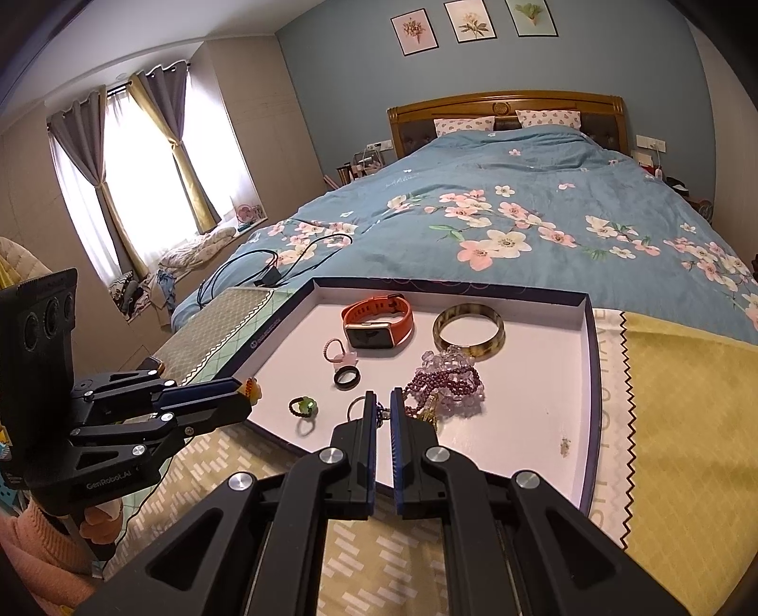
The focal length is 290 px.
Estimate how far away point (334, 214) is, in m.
1.059
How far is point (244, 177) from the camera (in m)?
2.071
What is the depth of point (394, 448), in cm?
8.6
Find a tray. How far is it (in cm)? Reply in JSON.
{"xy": [538, 420], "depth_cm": 16.6}
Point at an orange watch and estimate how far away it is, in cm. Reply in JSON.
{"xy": [383, 334], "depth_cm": 24.8}
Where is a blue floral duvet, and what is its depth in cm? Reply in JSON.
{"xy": [535, 206], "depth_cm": 64.8}
